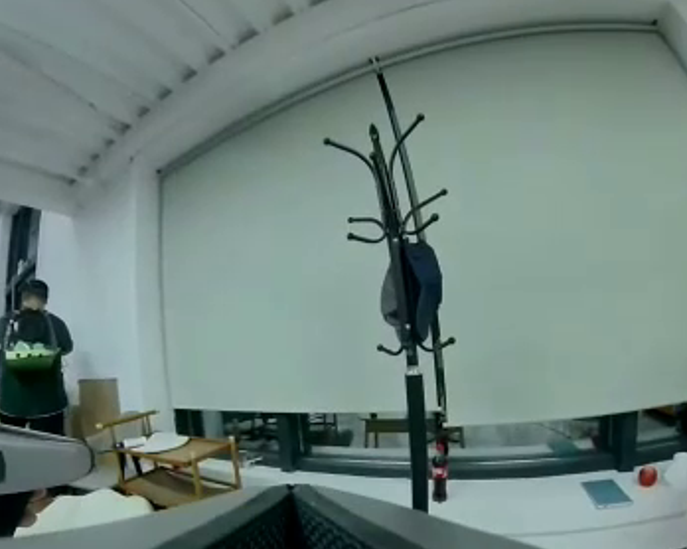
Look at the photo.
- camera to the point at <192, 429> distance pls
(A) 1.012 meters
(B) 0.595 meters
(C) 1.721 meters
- (C) 1.721 meters
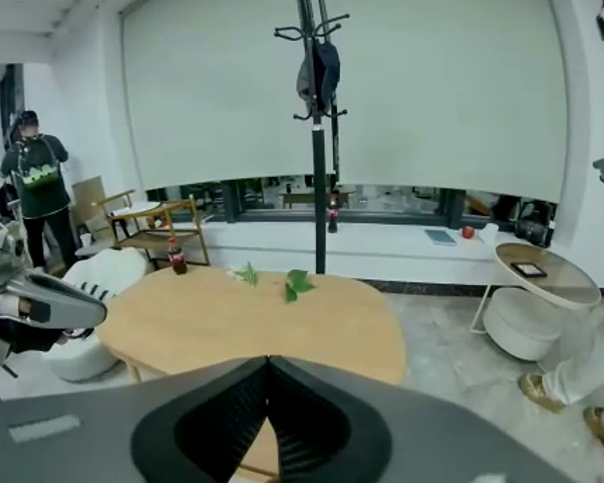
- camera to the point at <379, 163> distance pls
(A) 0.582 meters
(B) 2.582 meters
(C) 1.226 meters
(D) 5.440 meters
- (C) 1.226 meters
